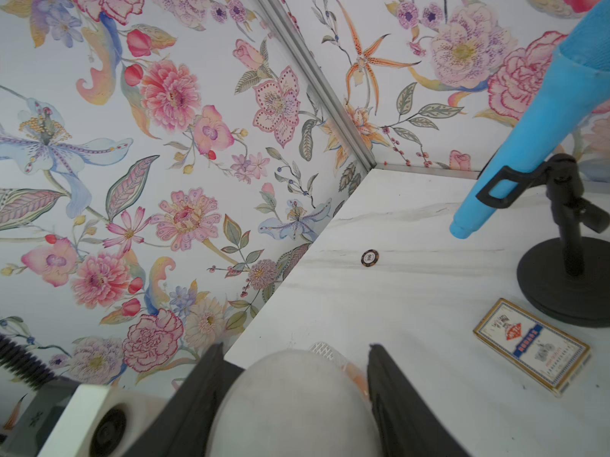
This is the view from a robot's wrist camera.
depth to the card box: 29.7 centimetres
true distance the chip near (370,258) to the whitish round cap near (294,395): 51.0 centimetres
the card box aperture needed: 5.9 centimetres
